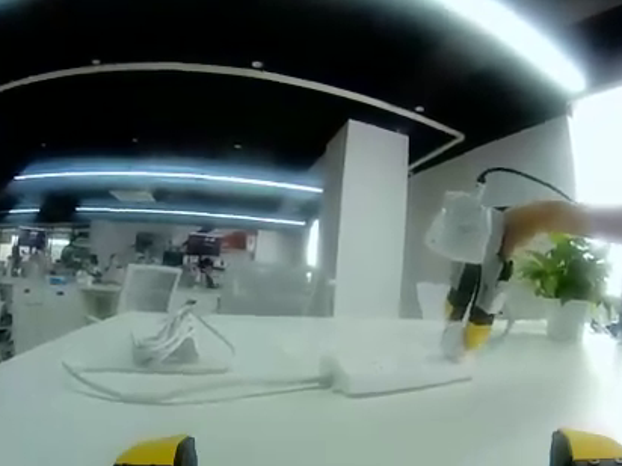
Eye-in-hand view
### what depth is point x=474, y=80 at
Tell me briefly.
Roughly 2.12 metres.

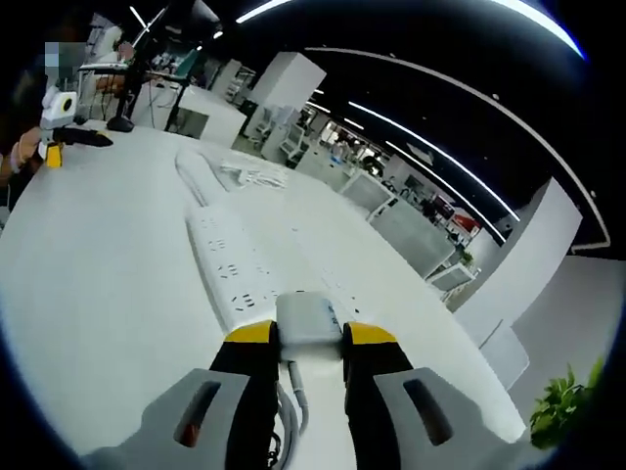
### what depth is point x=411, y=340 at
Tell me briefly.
Roughly 0.39 metres.

